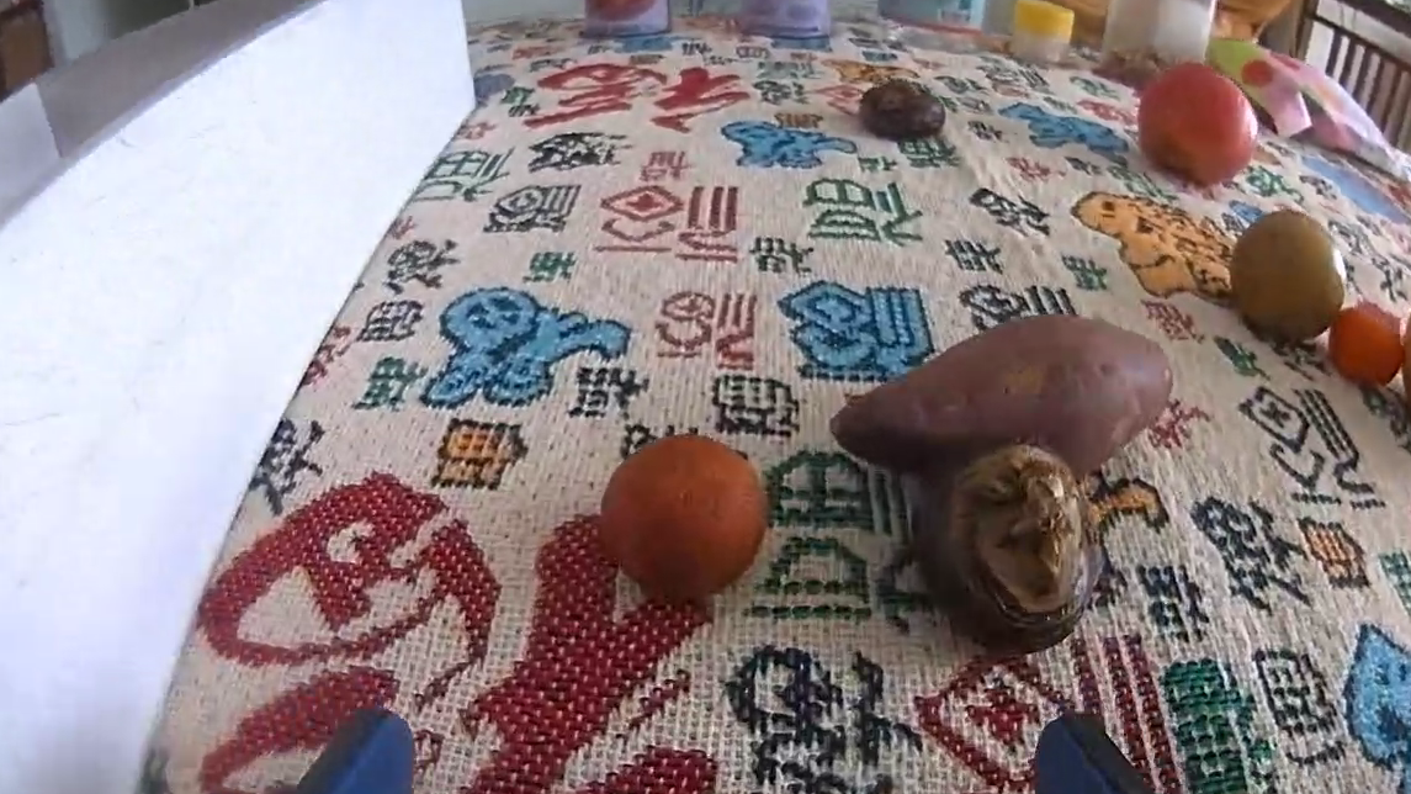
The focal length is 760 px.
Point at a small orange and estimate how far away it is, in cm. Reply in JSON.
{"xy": [684, 509], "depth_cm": 13.9}
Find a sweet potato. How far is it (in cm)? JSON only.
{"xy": [1075, 387], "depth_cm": 14.9}
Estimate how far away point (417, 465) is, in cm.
17.9
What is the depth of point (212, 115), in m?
0.139
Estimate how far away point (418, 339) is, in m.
0.214
